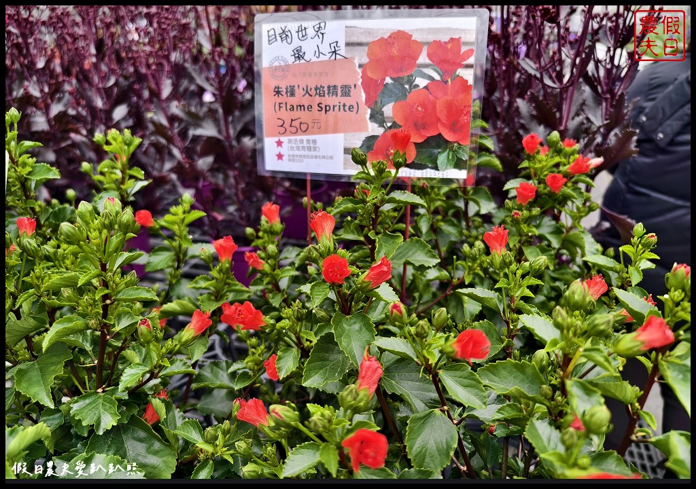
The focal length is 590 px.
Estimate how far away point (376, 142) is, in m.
0.596
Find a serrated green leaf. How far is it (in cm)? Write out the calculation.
Position in the image: (136, 447)
Opposite edges: (95, 433), (175, 462)
Span in the image = √((175 − 95)² + (462 − 433)²) = 85 px
True span ≈ 7.0 cm
Distance = focal length × true span / span in the image = 590 × 7.0 / 85 = 48.6 cm
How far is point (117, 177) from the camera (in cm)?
66.9
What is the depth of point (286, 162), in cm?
64.8
